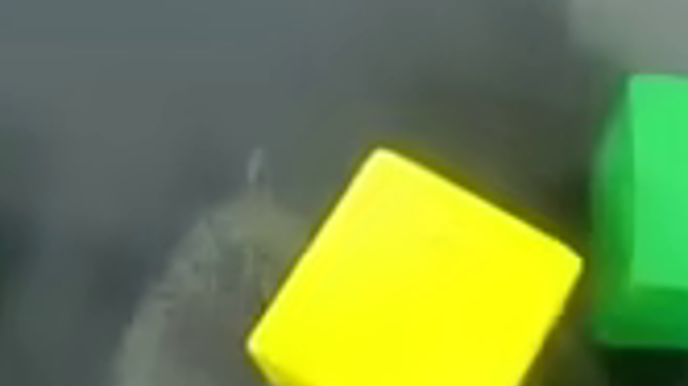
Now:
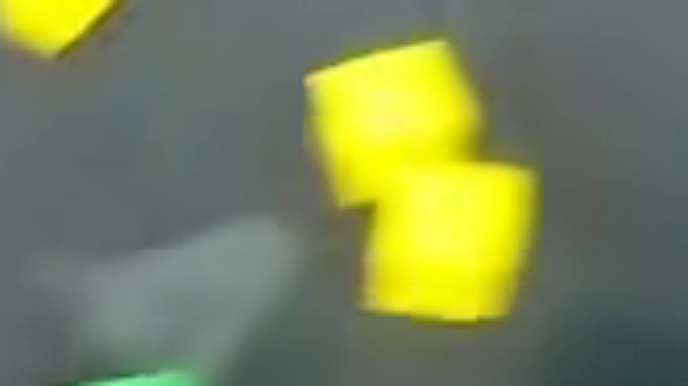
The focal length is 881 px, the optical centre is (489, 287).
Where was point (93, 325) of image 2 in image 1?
[590, 22]
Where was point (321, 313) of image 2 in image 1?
out of view
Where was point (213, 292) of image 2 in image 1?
out of view
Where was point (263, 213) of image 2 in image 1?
out of view
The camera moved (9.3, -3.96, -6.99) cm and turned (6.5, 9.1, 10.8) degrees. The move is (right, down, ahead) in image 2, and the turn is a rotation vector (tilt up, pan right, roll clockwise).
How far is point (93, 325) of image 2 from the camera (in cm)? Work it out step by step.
Match in image 1: (590, 22)
Lens distortion: too large to triangulate
Depth ≈ 22.4 cm
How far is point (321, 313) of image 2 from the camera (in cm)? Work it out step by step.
Match in image 1: out of view, so can't triangulate
Depth ≈ 23.6 cm
